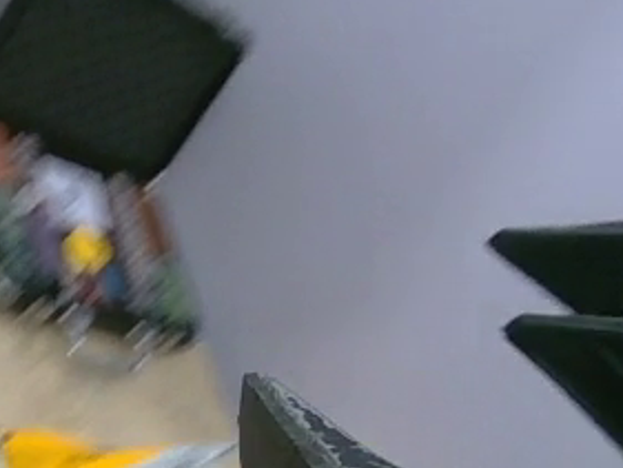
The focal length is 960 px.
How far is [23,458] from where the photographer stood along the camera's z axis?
438mm

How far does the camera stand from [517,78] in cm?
98.7

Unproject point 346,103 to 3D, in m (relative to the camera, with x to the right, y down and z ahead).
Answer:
(0.033, -0.143, 1.080)

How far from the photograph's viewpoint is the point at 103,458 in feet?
1.510

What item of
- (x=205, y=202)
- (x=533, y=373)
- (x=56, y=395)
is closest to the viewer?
(x=56, y=395)

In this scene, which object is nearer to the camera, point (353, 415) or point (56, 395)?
point (56, 395)

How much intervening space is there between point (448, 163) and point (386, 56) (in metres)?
0.142

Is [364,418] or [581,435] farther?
[364,418]

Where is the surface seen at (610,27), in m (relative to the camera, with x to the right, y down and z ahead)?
(0.264, -0.188, 0.953)

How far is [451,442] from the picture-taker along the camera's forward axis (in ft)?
3.160

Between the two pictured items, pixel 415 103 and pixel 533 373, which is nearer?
pixel 533 373

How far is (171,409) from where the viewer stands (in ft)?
3.310

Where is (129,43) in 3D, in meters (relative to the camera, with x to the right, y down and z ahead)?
(-0.190, -0.200, 0.983)

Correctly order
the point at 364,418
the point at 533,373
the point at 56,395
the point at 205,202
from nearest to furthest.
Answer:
the point at 56,395, the point at 533,373, the point at 364,418, the point at 205,202

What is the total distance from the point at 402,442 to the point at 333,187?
0.277 m

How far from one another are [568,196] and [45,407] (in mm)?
515

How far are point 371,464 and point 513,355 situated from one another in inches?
33.79

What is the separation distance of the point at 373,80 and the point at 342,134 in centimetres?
6.5

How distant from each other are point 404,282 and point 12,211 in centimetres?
40.2

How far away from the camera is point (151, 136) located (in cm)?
109.0

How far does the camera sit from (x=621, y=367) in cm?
43.7

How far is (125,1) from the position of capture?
94.7cm

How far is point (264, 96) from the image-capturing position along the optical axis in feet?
3.719
